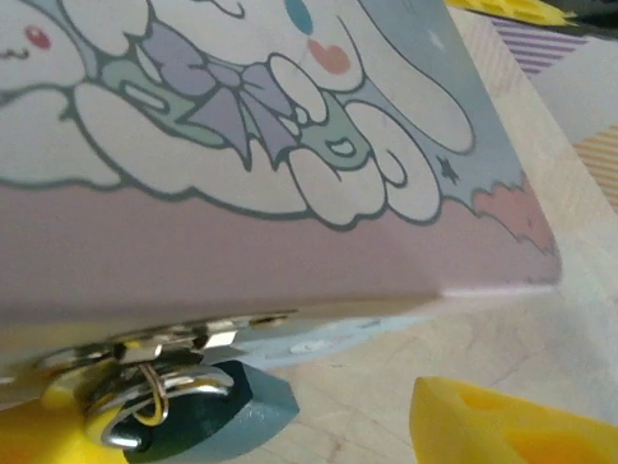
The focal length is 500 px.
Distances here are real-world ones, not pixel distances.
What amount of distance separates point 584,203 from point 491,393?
1.401 ft

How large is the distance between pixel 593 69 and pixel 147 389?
1.976ft

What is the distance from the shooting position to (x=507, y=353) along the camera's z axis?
0.24 meters

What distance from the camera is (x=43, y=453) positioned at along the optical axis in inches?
2.49

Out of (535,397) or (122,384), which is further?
(535,397)

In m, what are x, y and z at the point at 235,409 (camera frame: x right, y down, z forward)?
(-0.013, 0.030, 0.085)

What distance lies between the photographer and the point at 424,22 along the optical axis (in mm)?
101

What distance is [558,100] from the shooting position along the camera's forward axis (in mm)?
569

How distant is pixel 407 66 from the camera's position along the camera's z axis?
0.289 ft

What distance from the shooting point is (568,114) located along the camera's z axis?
0.57 meters

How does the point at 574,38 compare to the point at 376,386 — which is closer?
the point at 376,386

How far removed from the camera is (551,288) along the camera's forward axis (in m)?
0.10

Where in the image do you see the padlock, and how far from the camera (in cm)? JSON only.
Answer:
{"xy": [218, 420], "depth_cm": 8.4}

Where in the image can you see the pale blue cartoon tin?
(251, 100)

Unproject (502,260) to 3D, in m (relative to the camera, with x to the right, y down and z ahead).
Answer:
(0.032, 0.005, 0.085)

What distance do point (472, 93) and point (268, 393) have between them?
0.07 metres

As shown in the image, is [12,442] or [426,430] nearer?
[12,442]

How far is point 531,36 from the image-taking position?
22.07 inches

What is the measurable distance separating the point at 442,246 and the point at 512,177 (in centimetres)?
3.4
